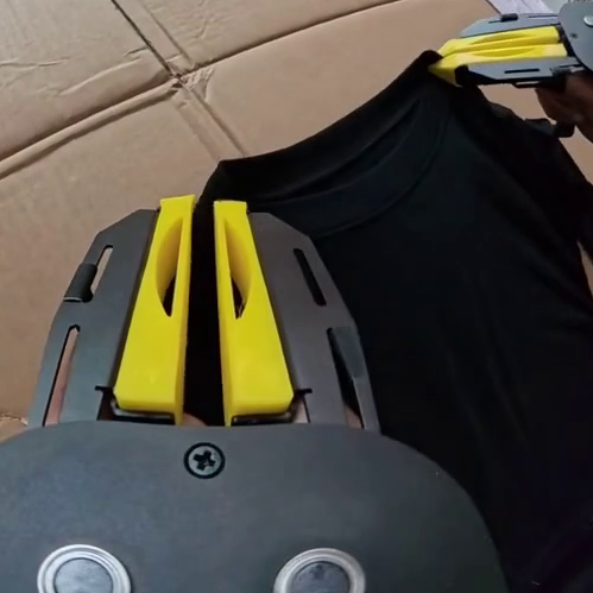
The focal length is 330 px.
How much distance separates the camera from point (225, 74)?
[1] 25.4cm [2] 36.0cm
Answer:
1
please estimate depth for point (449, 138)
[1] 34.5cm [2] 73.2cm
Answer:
1
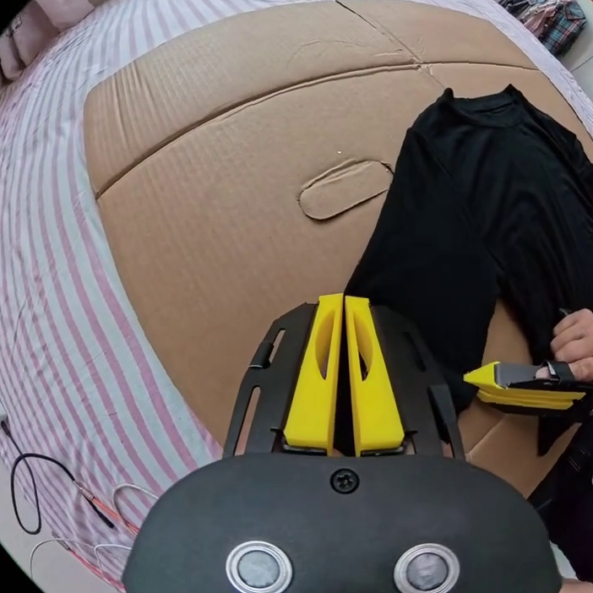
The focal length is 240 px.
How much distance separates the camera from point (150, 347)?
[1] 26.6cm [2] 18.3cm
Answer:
1
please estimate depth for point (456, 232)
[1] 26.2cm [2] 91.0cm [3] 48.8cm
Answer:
1
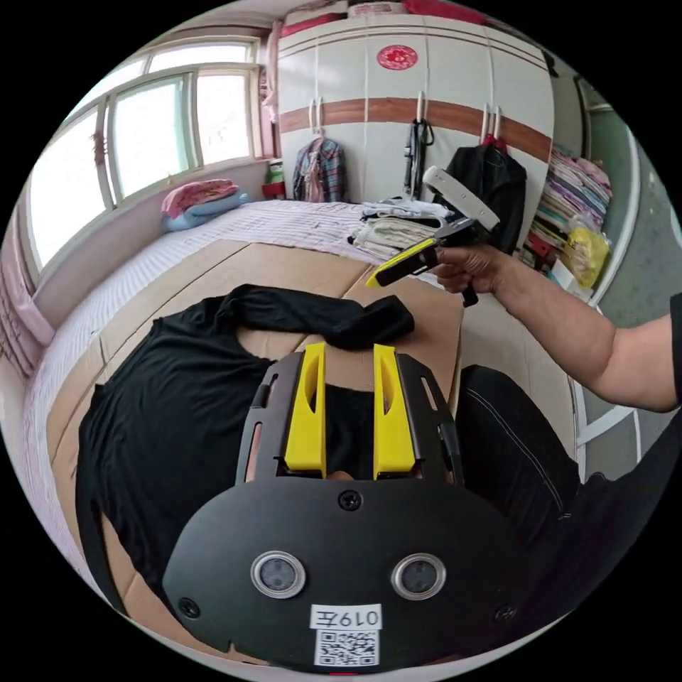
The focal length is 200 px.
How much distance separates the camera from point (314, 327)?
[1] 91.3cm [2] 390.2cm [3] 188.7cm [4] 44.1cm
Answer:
4
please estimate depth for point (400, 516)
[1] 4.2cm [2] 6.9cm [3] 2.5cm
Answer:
1
